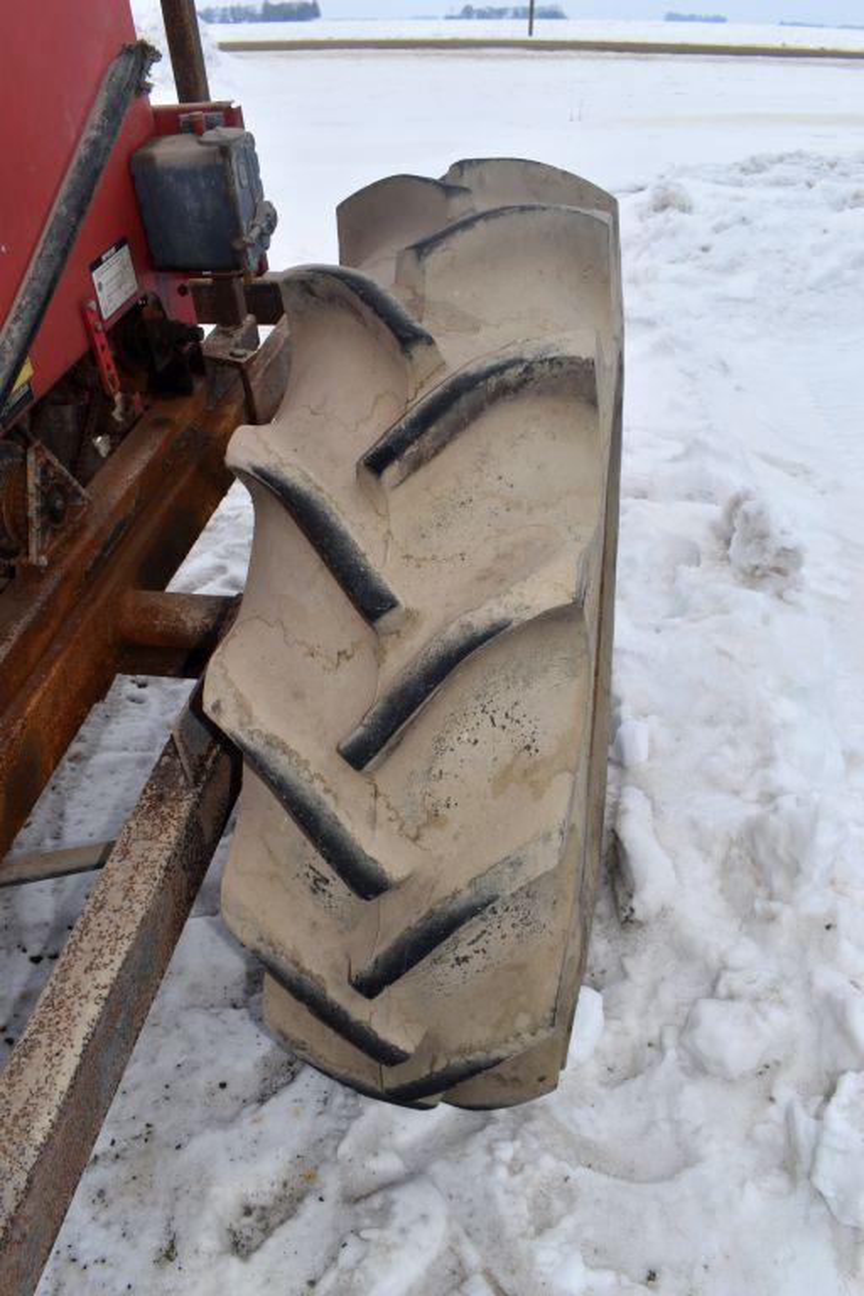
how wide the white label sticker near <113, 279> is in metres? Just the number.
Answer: 0.08
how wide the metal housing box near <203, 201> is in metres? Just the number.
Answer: 0.22
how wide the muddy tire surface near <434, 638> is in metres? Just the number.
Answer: 0.51
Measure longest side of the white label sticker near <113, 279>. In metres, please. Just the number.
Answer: 0.14
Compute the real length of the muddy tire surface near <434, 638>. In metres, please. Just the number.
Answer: 1.27
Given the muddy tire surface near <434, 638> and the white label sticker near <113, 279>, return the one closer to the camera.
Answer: muddy tire surface
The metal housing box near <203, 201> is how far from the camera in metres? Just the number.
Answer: 2.62
